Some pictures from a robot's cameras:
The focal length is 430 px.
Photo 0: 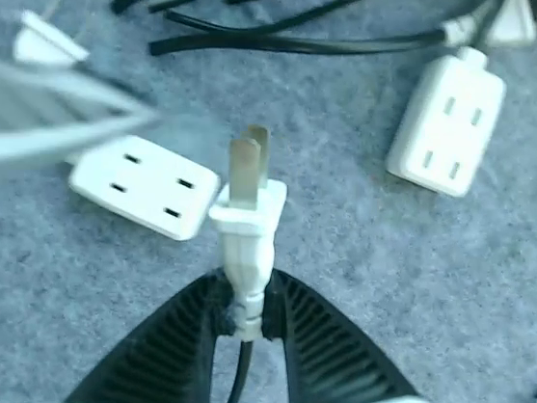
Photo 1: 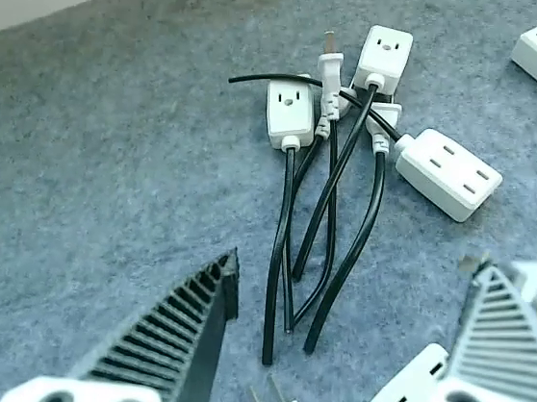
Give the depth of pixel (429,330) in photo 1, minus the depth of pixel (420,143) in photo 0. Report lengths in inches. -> 2.0
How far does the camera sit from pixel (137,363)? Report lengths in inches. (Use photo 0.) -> 3.6
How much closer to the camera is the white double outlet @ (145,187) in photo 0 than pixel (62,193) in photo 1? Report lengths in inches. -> 5.4
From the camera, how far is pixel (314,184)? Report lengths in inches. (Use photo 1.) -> 10.6
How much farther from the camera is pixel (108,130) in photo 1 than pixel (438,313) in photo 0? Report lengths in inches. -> 5.3
